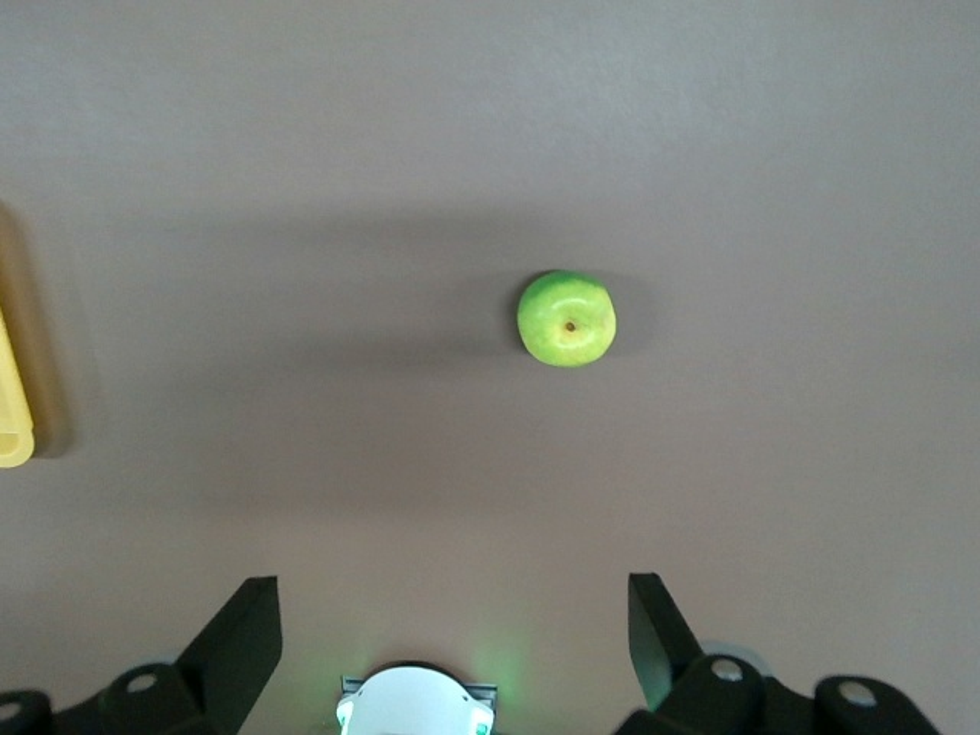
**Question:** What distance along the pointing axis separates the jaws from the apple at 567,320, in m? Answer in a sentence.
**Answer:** The gripper's remaining advance to be level with the apple at 567,320 is 0.316 meters.

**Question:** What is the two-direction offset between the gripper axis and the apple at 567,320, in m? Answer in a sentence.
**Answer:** The in-plane displacement from the gripper axis to the apple at 567,320 amounts to 0.072 meters to the right and 0.063 meters up.

